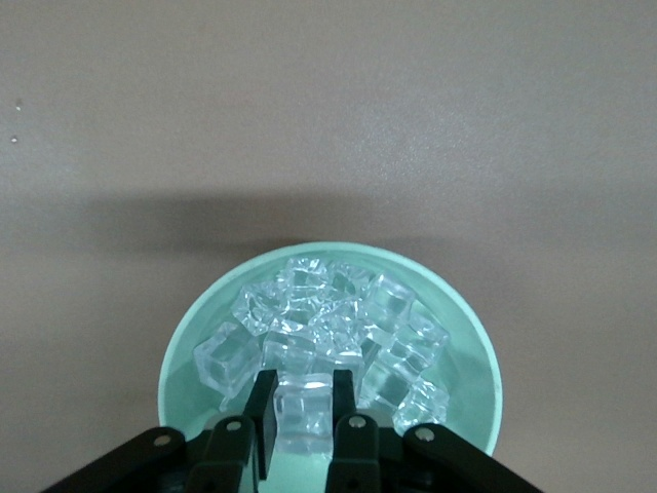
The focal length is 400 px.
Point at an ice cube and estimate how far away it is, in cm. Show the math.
Position in the image: (302, 397)
Edge pixels: (303, 376), (303, 454)
Span in pixels = 454 - 376 = 78 px
Physical span ~ 2.8 cm
Distance = focal length * physical span / span in pixels = 400 * 2.8 / 78 = 14.4 cm
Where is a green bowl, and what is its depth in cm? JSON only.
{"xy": [466, 369], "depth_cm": 16.6}
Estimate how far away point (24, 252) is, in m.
0.20
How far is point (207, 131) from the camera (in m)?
0.19
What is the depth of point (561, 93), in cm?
18.7
